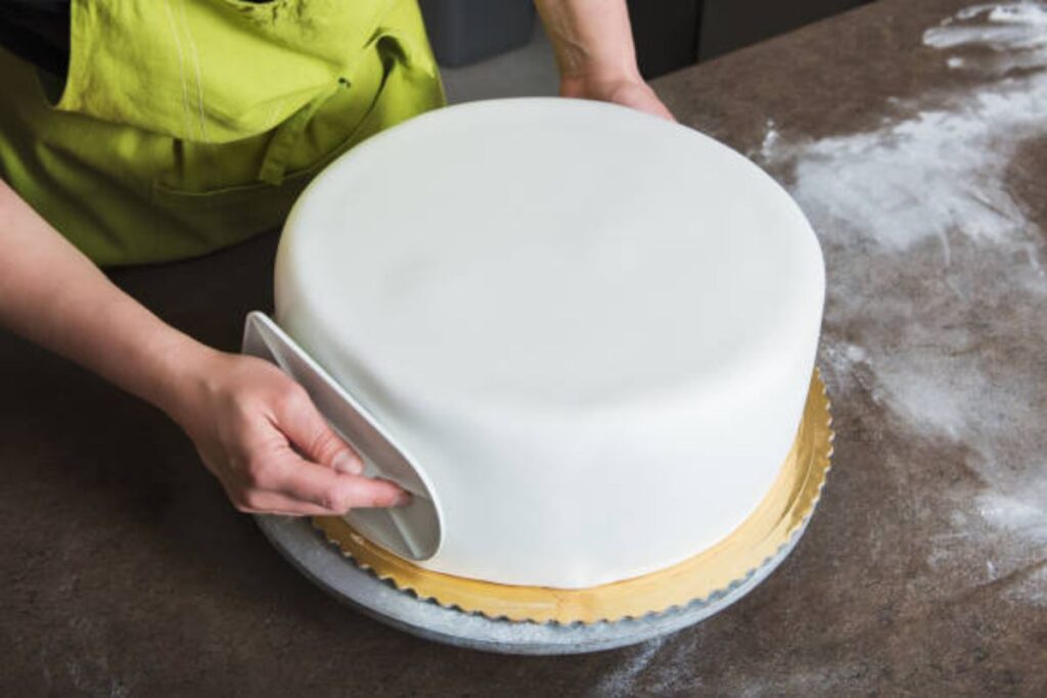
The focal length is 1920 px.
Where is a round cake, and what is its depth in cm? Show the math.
Pixel: (560, 329)
Endpoints: (309, 186), (786, 450)
Size in the image = sqrt((786 - 309)^2 + (450 - 186)^2) = 545 px
Physical size: about 27.6 cm
Distance from the camera = focal length * physical size / size in the image = 1920 * 27.6 / 545 = 97.2 cm
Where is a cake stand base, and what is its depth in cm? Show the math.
Pixel: (476, 624)
Endpoints: (267, 537), (748, 592)
Size in the image = sqrt((748 - 267)^2 + (592 - 537)^2) = 484 px
Physical size: about 24.7 cm
Distance from the camera = focal length * physical size / size in the image = 1920 * 24.7 / 484 = 98.0 cm
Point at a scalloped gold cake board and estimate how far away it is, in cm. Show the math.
Pixel: (644, 587)
Endpoints: (355, 562), (816, 499)
Size in the image = sqrt((816 - 355)^2 + (562 - 499)^2) = 465 px
Physical size: about 24.2 cm
Distance from the camera = focal length * physical size / size in the image = 1920 * 24.2 / 465 = 99.9 cm
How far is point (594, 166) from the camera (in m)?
1.052
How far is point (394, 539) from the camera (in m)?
0.992
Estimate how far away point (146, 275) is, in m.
1.212
